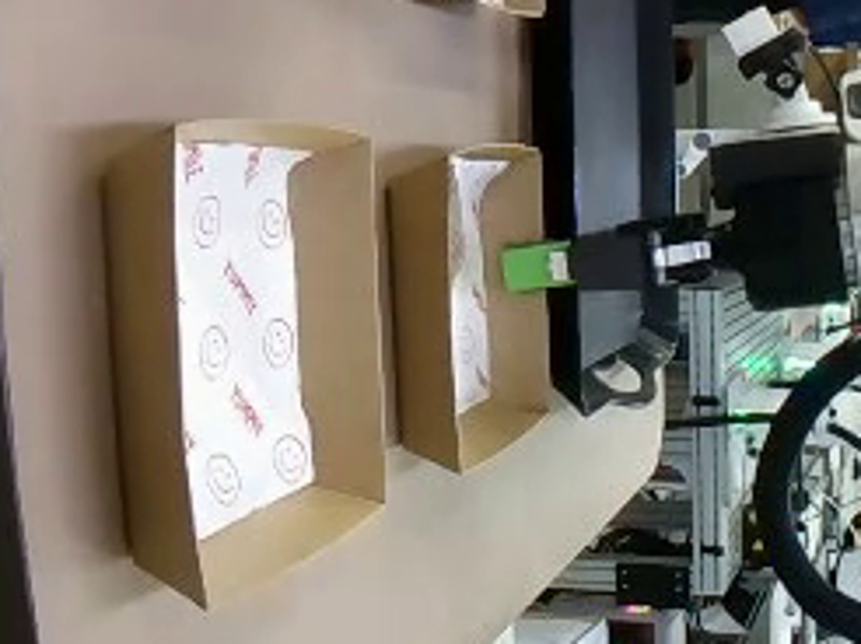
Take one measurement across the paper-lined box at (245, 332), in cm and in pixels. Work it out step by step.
Real span ≈ 15.7 cm
Edges: (237, 119), (256, 581)
Apparent span = √((256 − 237)² + (581 − 119)²) = 462 px
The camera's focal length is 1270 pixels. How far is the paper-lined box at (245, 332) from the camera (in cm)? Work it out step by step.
Depth = focal length × real span / apparent span = 1270 × 15.7 / 462 = 43.2 cm
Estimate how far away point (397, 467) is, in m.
0.59
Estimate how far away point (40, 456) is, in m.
0.34
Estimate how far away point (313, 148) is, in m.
0.46
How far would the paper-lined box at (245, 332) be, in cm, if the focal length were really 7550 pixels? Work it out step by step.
Depth = focal length × real span / apparent span = 7550 × 15.7 / 462 = 256.6 cm
